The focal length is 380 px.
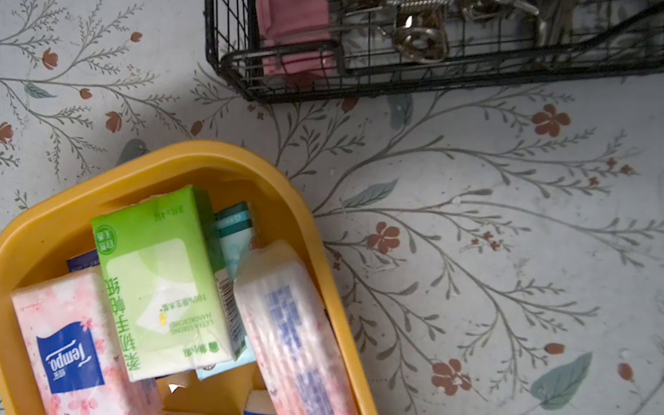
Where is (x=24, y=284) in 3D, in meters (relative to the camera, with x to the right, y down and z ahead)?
(-0.157, 0.036, 0.167)

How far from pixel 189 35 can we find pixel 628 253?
0.250 metres

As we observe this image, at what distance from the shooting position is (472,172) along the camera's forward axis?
0.719 ft

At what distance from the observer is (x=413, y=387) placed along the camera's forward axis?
0.723 feet

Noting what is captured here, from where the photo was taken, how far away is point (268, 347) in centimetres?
14.0

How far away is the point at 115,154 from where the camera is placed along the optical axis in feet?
0.719

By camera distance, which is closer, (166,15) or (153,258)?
(153,258)

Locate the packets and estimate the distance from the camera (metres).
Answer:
[157,287], 0.156 metres

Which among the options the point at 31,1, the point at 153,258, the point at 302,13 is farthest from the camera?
the point at 31,1

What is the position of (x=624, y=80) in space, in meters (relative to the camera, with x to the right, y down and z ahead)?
(0.132, -0.054, 0.219)

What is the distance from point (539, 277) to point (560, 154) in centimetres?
5.7

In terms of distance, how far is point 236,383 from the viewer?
0.216 metres

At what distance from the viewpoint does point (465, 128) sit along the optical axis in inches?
8.63

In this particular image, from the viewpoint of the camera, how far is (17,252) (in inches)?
6.19

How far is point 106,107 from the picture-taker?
0.718 feet

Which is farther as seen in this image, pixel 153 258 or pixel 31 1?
pixel 31 1

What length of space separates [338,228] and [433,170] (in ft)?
0.185

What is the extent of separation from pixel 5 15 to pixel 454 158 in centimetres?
28.6
